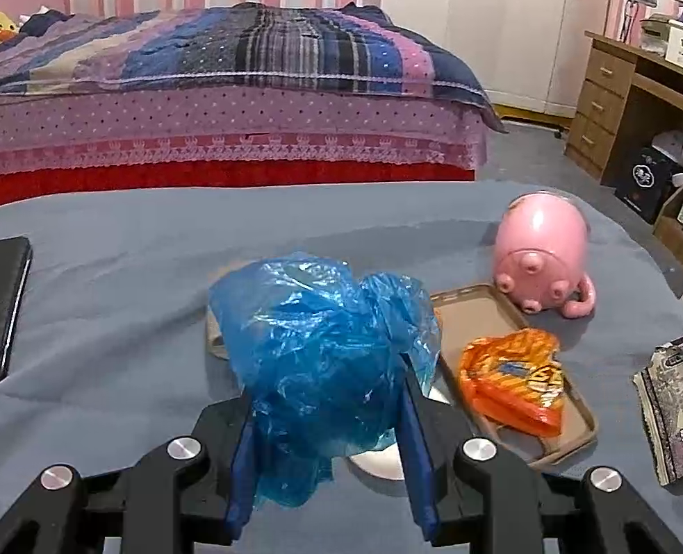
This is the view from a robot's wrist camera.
Does the point at [562, 138] sit beyond the 4 m mark from the camera?
A. Yes
B. No
Answer:
B
What's the range from the camera to the crumpled blue plastic bag at [323, 357]?
A. 0.913 m
B. 0.207 m
C. 0.435 m
D. 0.099 m
Answer:
D
Is the point at [0, 282] at less than 0.4 m from the camera?
A. No
B. Yes
Answer:
B
Okay, the point at [479, 4] versus the point at [456, 550]: which one's closer to the camera?
A. the point at [479, 4]
B. the point at [456, 550]
Answer:
B
checking depth order, the point at [260, 45] or the point at [99, 404] nearer the camera?
A. the point at [260, 45]
B. the point at [99, 404]
Answer:
B
I want to know how far the crumpled blue plastic bag at [323, 357] is from the point at [479, 4].
A. 2.646 m
B. 1.316 m
Answer:
A
If you stretched a string from the point at [0, 282] straight to the point at [276, 51], how long would it be?
A. 0.959 m
B. 1.848 m
Answer:
A
